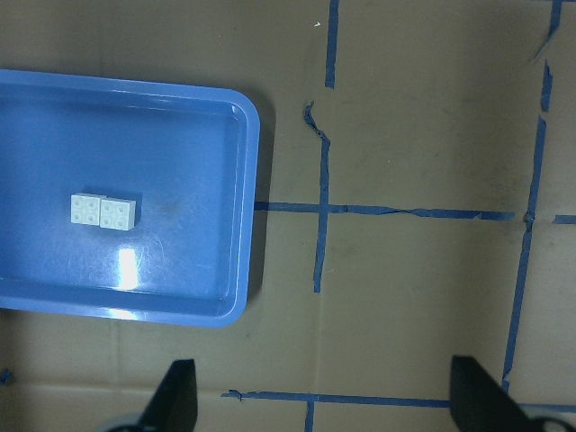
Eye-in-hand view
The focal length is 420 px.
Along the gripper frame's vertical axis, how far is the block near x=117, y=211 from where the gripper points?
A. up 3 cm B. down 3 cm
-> A
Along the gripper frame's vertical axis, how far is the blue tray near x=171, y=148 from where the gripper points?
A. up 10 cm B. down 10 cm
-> A
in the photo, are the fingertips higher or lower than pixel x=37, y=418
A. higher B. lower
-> A
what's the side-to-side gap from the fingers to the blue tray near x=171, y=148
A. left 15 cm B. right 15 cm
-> A
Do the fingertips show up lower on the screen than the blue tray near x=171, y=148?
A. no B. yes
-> B
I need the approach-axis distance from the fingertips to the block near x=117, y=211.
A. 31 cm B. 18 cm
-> A
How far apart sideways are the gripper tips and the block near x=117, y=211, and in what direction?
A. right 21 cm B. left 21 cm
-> B
